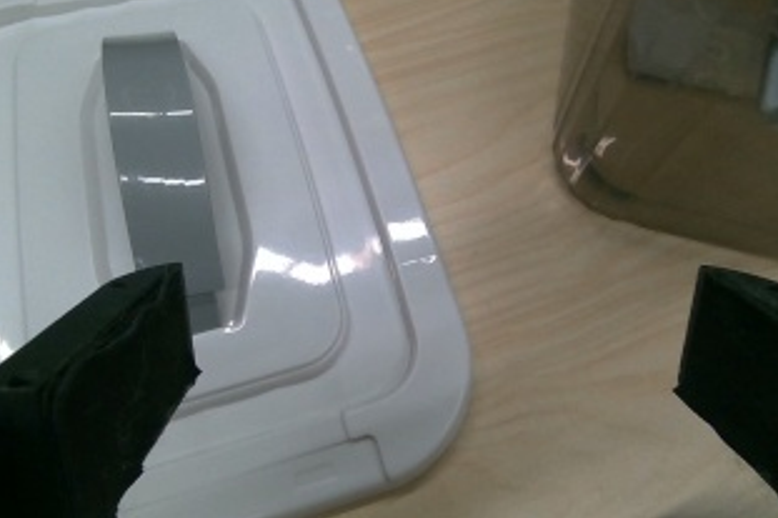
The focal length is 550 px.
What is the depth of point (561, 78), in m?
0.232
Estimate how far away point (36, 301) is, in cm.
17.9
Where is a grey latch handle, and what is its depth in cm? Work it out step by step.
Position in the image: (161, 163)
Endpoints: (120, 191), (206, 175)
Apparent size = sqrt((206 - 120)^2 + (191 - 175)^2) = 87 px
Actual size: about 2.5 cm
Depth = focal length * actual size / apparent size = 550 * 2.5 / 87 = 15.8 cm
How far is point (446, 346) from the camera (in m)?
0.173
